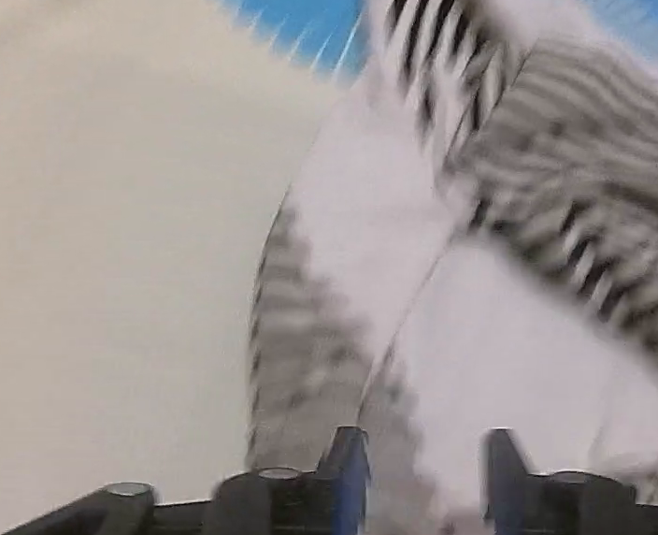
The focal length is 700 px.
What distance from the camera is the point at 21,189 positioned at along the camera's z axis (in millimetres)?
277

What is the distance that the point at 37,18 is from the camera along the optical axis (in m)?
0.329

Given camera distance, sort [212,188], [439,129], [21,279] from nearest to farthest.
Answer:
1. [21,279]
2. [212,188]
3. [439,129]

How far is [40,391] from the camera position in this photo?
0.238 m

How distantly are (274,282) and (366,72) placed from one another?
156 mm

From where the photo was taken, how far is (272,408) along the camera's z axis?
0.835 ft

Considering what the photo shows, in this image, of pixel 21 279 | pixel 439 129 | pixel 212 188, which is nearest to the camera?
pixel 21 279

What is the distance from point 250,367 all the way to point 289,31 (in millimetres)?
206

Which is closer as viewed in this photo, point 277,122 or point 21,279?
point 21,279

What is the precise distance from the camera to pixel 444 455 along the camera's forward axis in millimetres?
258

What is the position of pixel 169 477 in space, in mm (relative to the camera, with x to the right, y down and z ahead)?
(-59, 74, 237)

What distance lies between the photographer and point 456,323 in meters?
0.297

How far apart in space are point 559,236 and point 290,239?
137mm

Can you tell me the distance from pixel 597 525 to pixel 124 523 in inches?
2.49

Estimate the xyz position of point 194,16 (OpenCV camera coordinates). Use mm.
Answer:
(-77, -138, 363)

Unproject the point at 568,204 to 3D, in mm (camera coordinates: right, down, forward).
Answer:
(124, -33, 345)

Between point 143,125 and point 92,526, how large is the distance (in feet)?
0.834

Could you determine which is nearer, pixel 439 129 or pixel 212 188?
pixel 212 188

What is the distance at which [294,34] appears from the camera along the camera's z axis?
1.247 feet

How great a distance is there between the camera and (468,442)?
264mm

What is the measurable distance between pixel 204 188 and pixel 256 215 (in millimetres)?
27

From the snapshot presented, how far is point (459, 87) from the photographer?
1.261 ft
